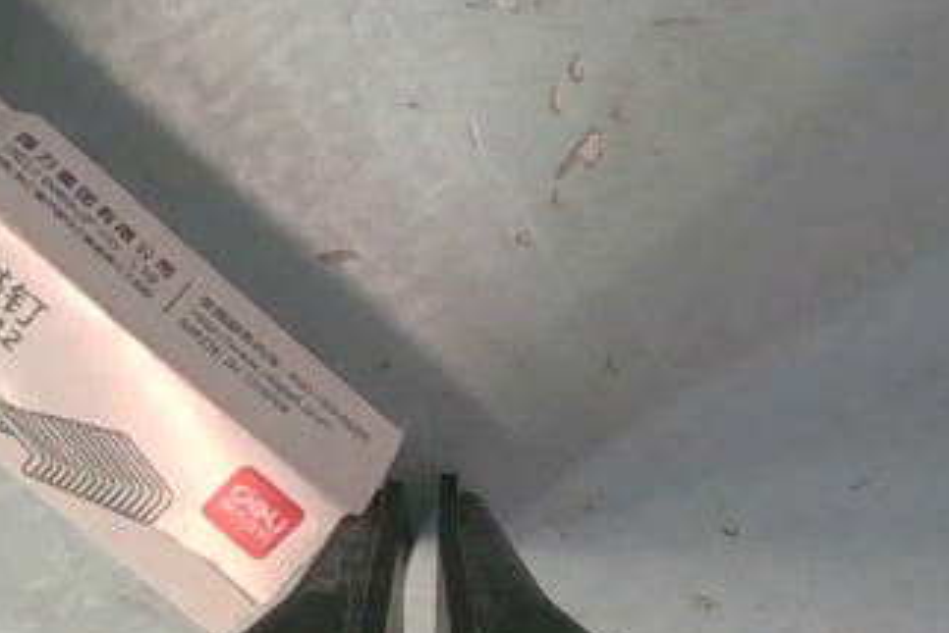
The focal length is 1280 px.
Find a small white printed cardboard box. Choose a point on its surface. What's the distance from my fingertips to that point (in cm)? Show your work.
Where the fingertips would meet: at (415, 512), depth ≈ 14.9 cm
Small white printed cardboard box: at (57, 325), depth ≈ 12.7 cm
Forward = object depth - fingertip depth = 12.7 - 14.9 = -2.2 cm
Right of the fingertips ≈ -3.6 cm
Down from the fingertips ≈ -2.1 cm
Distance = √(forward² + right² + down²) = √((-2.2)² + (-3.6)² + (-2.1)²) = 4.7 cm
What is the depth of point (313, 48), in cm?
12.7
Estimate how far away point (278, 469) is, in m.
0.130
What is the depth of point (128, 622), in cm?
17.1
